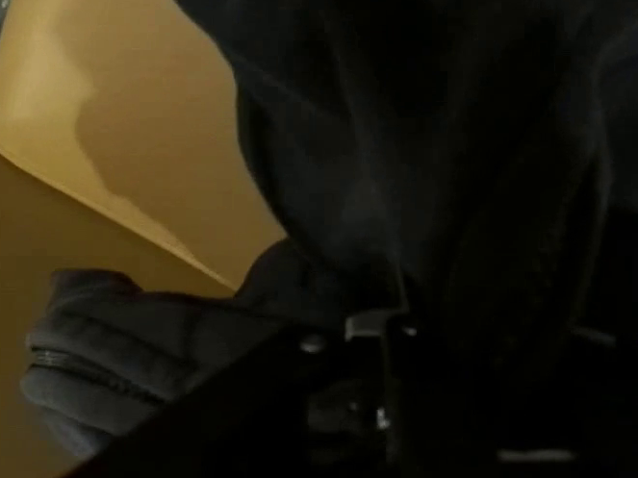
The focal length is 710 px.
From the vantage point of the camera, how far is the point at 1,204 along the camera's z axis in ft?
1.608

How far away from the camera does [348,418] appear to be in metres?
0.123

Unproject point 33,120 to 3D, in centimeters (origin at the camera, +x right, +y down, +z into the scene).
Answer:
(-20.9, -8.6, 51.3)

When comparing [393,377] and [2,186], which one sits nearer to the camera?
[393,377]

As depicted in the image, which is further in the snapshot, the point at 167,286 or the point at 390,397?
the point at 167,286

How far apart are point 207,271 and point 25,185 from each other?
149mm

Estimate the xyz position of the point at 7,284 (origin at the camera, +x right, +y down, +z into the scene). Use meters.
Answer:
(-0.191, 0.028, 0.431)

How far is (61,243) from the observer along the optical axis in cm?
48.3

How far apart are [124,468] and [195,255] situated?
0.427 m

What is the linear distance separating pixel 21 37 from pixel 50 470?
306 mm

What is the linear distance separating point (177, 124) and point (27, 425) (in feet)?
0.716

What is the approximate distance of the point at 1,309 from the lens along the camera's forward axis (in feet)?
1.354

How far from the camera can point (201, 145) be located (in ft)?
1.576

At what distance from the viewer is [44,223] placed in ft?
1.620

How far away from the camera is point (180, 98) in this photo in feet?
1.551

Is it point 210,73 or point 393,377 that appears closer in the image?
point 393,377

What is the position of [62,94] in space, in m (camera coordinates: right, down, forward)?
(-0.182, -0.102, 0.498)

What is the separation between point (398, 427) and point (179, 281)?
0.423m

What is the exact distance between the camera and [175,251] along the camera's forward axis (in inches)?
20.34

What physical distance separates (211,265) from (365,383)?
401 millimetres

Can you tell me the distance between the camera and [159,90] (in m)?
0.475
